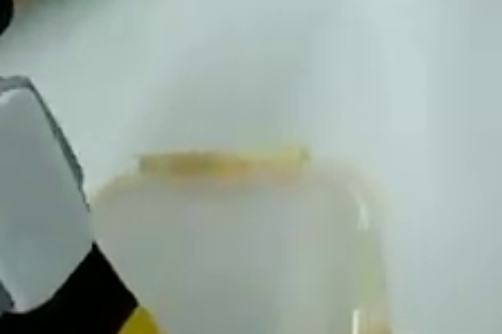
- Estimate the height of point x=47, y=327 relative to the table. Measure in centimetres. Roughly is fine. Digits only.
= 13
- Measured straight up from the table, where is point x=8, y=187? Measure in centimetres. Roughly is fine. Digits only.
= 16
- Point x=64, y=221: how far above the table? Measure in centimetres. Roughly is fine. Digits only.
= 15
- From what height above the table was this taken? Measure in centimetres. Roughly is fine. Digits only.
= 19
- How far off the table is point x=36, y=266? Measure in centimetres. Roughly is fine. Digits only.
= 15
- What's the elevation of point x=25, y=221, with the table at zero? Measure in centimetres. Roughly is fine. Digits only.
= 15
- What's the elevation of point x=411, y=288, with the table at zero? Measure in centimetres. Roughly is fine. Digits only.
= 0
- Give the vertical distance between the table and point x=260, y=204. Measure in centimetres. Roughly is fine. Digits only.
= 0
